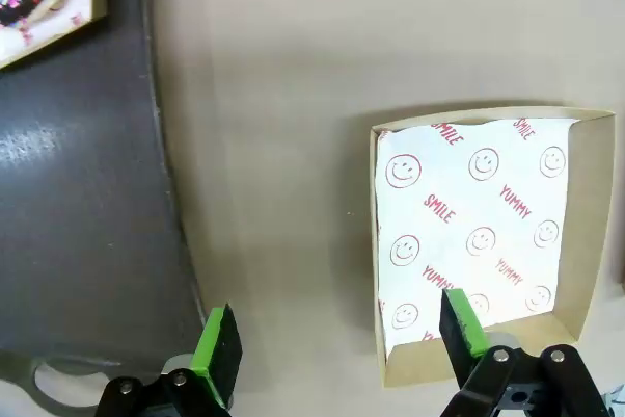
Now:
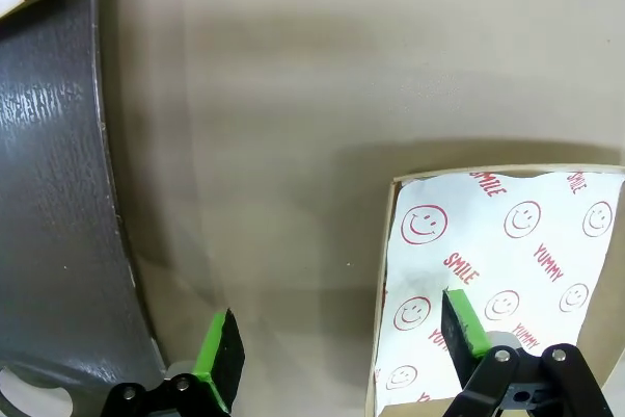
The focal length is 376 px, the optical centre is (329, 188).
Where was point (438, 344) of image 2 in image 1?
[432, 281]
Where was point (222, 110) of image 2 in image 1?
[241, 98]
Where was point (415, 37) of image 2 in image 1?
[378, 31]
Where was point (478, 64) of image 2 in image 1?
[428, 46]
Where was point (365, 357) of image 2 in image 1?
[371, 297]
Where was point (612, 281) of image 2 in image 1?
[577, 215]
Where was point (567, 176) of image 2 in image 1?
[512, 122]
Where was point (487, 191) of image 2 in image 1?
[448, 140]
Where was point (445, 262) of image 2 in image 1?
[425, 203]
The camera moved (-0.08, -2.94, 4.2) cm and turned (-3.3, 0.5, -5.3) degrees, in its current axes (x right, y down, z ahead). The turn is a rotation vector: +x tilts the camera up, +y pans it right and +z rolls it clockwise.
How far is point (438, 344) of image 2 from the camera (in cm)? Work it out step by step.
Same point in image 1: (432, 281)
Lens distortion: too large to triangulate
Estimated depth ≈ 16.7 cm
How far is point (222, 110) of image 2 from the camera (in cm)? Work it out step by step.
Same point in image 1: (241, 98)
Lens distortion: small
Corrected for the turn = (241, 98) rotated by (3.3, -0.5, 5.3) degrees = (246, 66)
Disparity in y = 66 - 110 = -44 px
Pixels from centre = 66 - 188 = -122 px
Depth = (focal length × move down - pixels from centre × move ahead) / disparity = (376 × (-2.94) - (-122) × 4.2) / (-44) = (-1105.44 - (-512.4)) / (-44) = -593.04 / (-44) = 13.5 cm
